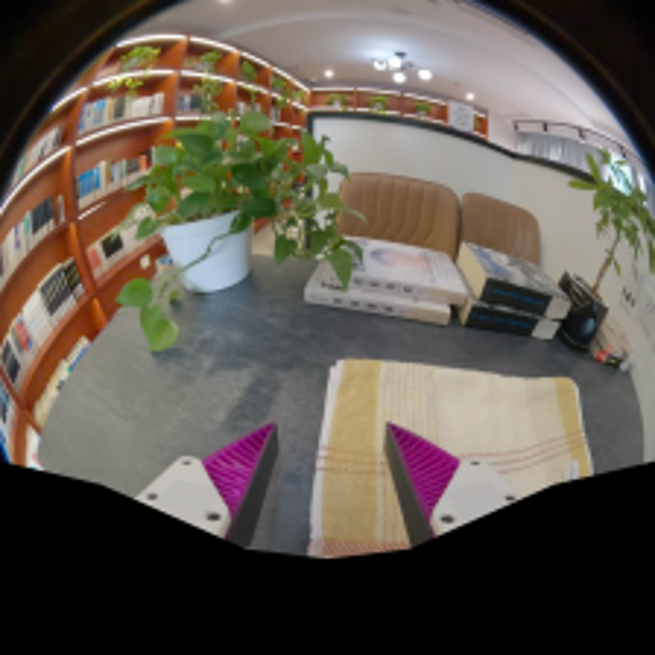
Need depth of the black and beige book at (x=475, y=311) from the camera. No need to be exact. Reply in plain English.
Around 33 centimetres.

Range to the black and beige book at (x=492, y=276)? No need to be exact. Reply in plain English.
I'd estimate 30 centimetres.

